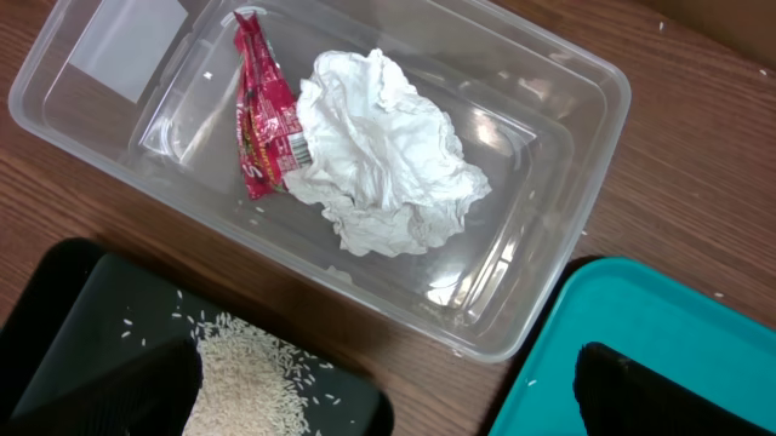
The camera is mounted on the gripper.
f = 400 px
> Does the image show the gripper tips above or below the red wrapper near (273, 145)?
In the image, the gripper tips are below the red wrapper near (273, 145).
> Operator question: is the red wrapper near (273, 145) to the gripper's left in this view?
yes
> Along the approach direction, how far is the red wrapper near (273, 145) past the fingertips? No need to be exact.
Close to 22 cm.
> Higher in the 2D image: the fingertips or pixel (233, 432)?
In the 2D image, the fingertips appear higher than pixel (233, 432).
